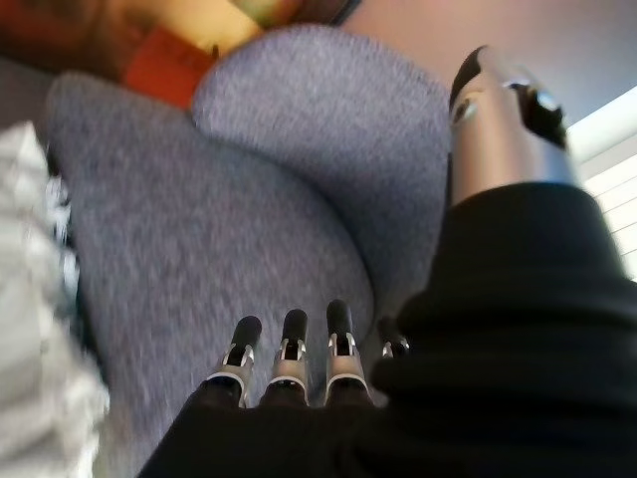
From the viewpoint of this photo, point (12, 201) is 32.8 cm away.
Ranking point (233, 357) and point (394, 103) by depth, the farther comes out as point (394, 103).
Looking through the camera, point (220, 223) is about 46.0 cm away.
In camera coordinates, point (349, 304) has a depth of 62.2 cm.
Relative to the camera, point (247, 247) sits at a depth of 47.5 cm.
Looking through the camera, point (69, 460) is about 25.1 cm away.
